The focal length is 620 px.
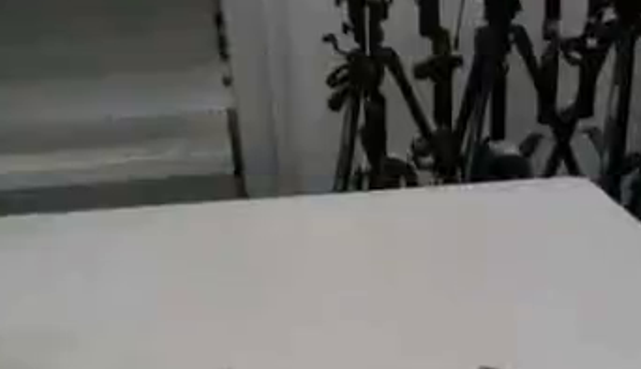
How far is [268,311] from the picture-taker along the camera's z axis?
0.48m

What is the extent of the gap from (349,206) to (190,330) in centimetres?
27.0

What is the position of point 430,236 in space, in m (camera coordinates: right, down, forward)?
(0.105, 0.050, 0.586)

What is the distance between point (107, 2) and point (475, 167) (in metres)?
0.91

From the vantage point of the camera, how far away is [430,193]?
27.40 inches

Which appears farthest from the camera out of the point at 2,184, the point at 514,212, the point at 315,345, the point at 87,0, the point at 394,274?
the point at 87,0

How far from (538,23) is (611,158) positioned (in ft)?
1.41

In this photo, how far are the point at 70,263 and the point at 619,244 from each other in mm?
510

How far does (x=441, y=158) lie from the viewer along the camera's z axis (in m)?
1.28

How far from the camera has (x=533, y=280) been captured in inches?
19.07

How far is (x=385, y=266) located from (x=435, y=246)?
0.203 feet

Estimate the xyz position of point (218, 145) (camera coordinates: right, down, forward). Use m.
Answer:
(-0.196, -0.073, 1.227)

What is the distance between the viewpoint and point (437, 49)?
1.24 metres

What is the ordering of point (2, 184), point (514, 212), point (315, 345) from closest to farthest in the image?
point (315, 345) → point (514, 212) → point (2, 184)

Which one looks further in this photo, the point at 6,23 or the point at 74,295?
the point at 6,23

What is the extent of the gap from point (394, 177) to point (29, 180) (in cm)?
69.3

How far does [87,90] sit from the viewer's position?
1547 mm

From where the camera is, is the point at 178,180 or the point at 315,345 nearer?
the point at 315,345

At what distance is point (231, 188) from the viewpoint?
1492mm

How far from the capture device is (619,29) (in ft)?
4.14

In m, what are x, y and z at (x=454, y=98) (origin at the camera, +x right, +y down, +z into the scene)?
(0.275, -0.173, 1.287)

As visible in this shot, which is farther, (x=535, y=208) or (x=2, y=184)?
(x=2, y=184)

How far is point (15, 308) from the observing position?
520 millimetres
